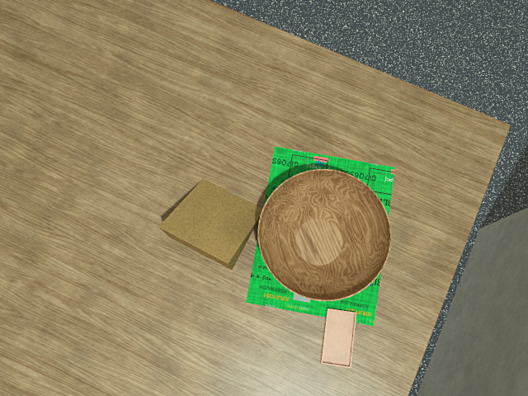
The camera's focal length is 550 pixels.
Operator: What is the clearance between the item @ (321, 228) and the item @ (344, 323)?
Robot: 5.1 centimeters.
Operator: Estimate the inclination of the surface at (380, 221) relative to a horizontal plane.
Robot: 71 deg.
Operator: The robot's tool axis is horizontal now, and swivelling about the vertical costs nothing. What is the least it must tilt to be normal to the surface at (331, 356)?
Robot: 90 deg.
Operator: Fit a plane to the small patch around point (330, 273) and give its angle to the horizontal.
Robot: 42 deg.
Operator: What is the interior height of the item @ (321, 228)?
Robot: 10.8 centimeters.
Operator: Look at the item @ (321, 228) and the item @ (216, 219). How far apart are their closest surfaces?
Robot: 3.1 centimeters.
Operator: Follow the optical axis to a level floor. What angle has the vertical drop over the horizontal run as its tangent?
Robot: 77 deg.
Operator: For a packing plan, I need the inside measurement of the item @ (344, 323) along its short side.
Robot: 5.2 centimeters.
